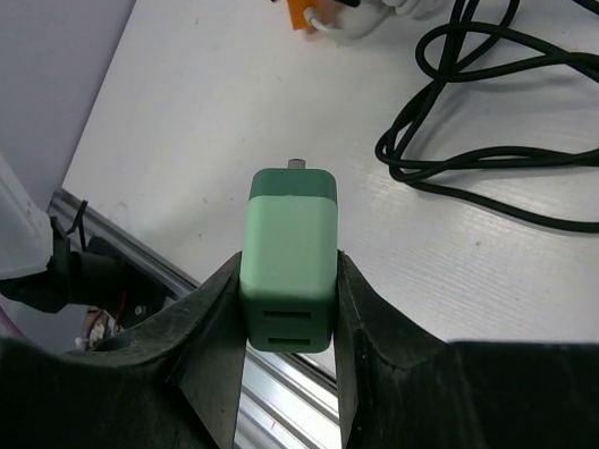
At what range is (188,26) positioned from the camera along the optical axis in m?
0.632

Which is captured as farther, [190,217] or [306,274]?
[190,217]

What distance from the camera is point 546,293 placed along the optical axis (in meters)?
0.280

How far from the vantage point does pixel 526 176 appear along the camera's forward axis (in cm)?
30.1

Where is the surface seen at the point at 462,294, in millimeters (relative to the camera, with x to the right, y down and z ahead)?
(115, 49, 312)

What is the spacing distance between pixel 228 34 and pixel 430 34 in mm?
329

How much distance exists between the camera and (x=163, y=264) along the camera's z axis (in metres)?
0.551

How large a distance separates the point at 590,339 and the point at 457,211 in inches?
4.60

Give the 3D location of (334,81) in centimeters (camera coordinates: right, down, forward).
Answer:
(3.4, -14.2, 43.3)

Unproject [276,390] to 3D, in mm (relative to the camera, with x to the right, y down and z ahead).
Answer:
(-2, 17, 46)

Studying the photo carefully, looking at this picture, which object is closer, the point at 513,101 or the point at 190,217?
the point at 513,101

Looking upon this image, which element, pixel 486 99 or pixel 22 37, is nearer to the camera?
pixel 486 99

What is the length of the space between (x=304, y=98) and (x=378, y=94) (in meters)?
0.089

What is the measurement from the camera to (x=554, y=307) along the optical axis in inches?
10.84

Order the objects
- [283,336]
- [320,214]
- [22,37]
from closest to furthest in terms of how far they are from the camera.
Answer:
1. [283,336]
2. [320,214]
3. [22,37]

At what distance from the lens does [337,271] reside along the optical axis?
0.124 metres

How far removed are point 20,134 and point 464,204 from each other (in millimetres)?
700

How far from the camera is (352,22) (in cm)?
43.4

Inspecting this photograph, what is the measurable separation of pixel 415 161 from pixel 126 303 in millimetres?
397

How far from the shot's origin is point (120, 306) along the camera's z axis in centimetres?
55.2

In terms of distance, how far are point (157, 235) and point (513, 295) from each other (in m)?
0.420

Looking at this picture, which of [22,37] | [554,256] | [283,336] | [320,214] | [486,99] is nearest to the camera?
[283,336]

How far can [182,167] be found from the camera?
561 millimetres
